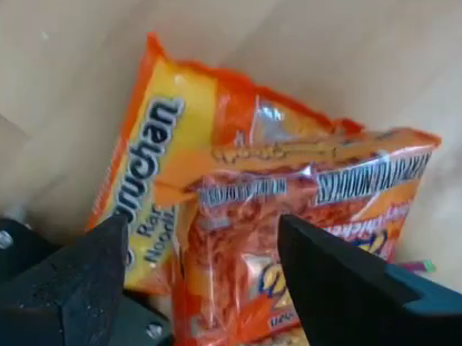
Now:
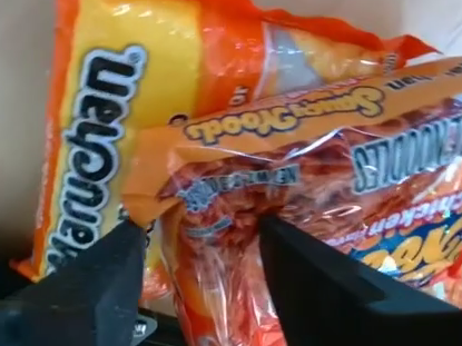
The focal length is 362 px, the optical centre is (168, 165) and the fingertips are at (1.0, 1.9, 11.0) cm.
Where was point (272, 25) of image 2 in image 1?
[261, 97]
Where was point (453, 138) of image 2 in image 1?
[375, 177]
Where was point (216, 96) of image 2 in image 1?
[224, 135]
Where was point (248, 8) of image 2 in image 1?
[248, 85]
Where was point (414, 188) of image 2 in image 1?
[352, 208]
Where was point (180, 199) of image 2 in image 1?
[199, 194]
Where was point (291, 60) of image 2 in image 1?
[270, 122]
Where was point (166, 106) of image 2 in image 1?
[193, 136]
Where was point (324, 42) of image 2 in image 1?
[293, 114]
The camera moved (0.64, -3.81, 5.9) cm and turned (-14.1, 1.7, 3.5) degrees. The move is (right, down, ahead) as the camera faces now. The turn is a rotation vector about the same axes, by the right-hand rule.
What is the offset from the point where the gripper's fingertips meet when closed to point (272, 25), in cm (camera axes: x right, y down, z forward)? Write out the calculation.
Same point in image 1: (261, 97)
Lens distortion: small
Corrected for the turn = (261, 97) rotated by (14.1, -1.7, -3.5) degrees = (249, -7)
Parallax in y = -7 - 25 = -32 px
Pixels from centre = -7 - 165 = -172 px
Depth = (focal length * move down - pixels from centre * move ahead) / parallax = (362 * (-3.81) - (-172) * 5.9) / (-32) = (-1379.22 - (-1014.8)) / (-32) = -364.42 / (-32) = 11.4 cm
Right of the camera = (x - centre x) * depth / focal length = (272 - 168) * 11.4 / 362 = 3.3 cm
Down from the camera = (y - centre y) * depth / focal length = (25 - 165) * 11.4 / 362 = -4.4 cm
From the fingertips = (right, down, depth) - fingertips = (3.3, -4.4, 11.4) - (1.0, 1.9, 11.0) = (2.3, -6.3, 0.4) cm
Between the fingers? no
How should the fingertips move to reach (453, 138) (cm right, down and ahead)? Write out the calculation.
Same point in image 1: (375, 177)
Lens distortion: small
Corrected for the turn = (375, 177) rotated by (14.1, -1.7, -3.5) degrees = (364, 75)
Parallax in x = 364 - 453 = -89 px
Pixels from centre = 364 - 168 = 196 px
Depth = (focal length * move right - pixels from centre * move ahead) / parallax = (362 * 0.64 - 196 * 5.9) / (-89) = (231.68 - 1156.4) / (-89) = -924.72 / (-89) = 10.4 cm
Right of the camera = (x - centre x) * depth / focal length = (453 - 168) * 10.4 / 362 = 8.2 cm
Down from the camera = (y - centre y) * depth / focal length = (138 - 165) * 10.4 / 362 = -0.8 cm
From the fingertips = (right, down, depth) - fingertips = (8.2, -0.8, 10.4) - (1.0, 1.9, 11.0) = (7.2, -2.7, -0.6) cm
Between the fingers? no
